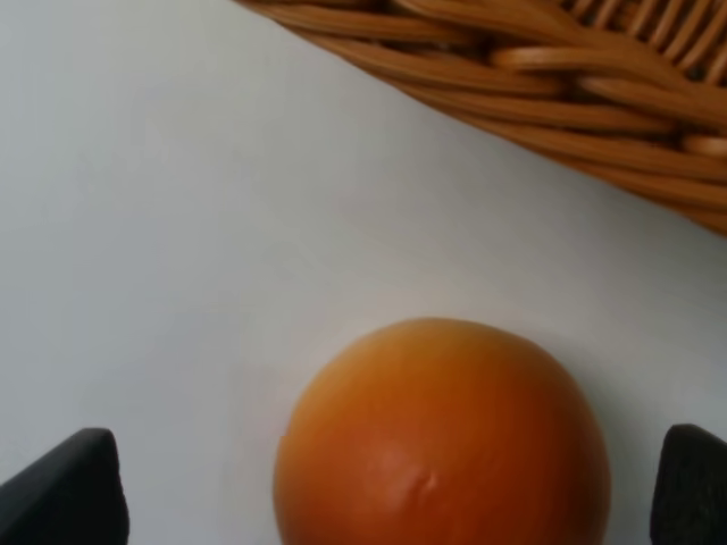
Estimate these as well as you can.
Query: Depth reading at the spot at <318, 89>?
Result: About 15.2 cm.
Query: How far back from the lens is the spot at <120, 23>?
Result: About 15.2 cm.
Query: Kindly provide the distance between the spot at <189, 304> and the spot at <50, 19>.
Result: About 7.0 cm.
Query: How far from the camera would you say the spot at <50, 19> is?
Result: About 15.4 cm.
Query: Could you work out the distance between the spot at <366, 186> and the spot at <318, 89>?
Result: About 2.4 cm.
